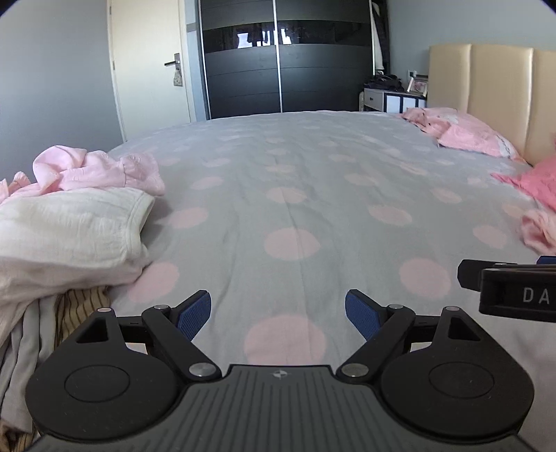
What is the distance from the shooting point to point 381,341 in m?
0.072

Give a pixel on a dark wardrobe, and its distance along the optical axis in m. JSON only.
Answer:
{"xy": [278, 70], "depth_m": 2.062}

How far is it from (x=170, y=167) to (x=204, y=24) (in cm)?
209.4

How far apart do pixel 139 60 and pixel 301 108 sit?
5.562 ft

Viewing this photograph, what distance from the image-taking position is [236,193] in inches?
19.42

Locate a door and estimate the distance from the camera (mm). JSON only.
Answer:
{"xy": [146, 70], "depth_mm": 1906}

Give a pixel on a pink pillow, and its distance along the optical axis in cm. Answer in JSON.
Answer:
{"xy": [466, 132], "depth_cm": 81.5}

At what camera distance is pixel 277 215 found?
41.6 centimetres

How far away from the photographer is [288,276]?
0.967 feet

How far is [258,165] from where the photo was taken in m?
0.627

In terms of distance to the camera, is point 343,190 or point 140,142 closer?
point 343,190

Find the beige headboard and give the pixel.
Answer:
[487,90]

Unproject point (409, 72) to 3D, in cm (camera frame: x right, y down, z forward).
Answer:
(110.9, -137.1, 172.3)

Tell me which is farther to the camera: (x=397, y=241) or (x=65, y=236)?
(x=397, y=241)

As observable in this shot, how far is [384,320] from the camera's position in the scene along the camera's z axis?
0.320ft

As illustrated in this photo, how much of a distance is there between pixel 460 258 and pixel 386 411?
0.340 meters

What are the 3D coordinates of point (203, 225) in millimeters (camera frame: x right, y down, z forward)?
(-121, -11, 399)

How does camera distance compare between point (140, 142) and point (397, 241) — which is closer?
point (397, 241)

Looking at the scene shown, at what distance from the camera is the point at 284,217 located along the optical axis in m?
0.409

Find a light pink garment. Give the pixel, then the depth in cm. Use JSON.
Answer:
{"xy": [101, 170], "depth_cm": 33.5}

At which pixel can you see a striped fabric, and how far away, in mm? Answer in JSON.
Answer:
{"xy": [78, 306], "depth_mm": 227}

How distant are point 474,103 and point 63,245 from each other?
1660 mm

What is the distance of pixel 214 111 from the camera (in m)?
2.263
